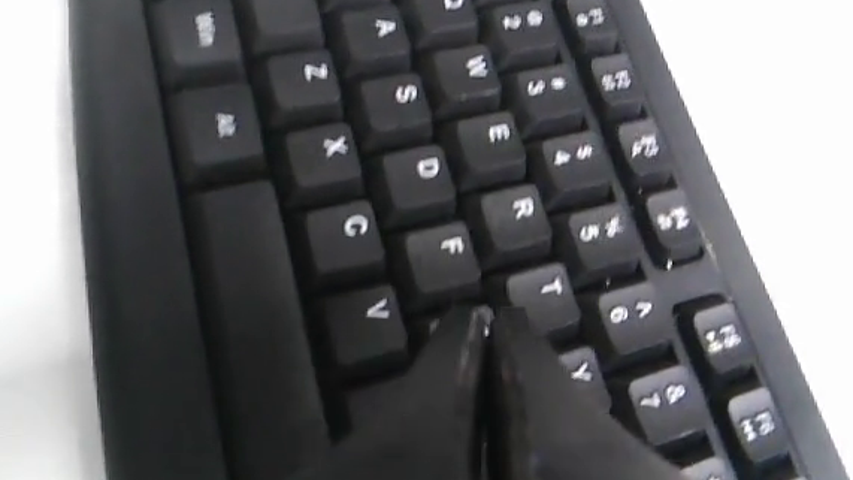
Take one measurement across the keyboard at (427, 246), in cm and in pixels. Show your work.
True size ≈ 14.6 cm
Edges: (86, 272), (736, 224)
Size in pixels = sqrt((736 - 86)^2 + (272 - 224)^2) = 652 px
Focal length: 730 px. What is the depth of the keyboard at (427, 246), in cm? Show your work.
Distance from the camera = focal length * true size / size in pixels = 730 * 14.6 / 652 = 16.3 cm
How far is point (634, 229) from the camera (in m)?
0.173
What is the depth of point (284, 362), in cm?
14.4
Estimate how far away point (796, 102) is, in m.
0.230
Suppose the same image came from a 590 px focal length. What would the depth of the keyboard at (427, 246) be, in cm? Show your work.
Distance from the camera = focal length * true size / size in pixels = 590 * 14.6 / 652 = 13.2 cm
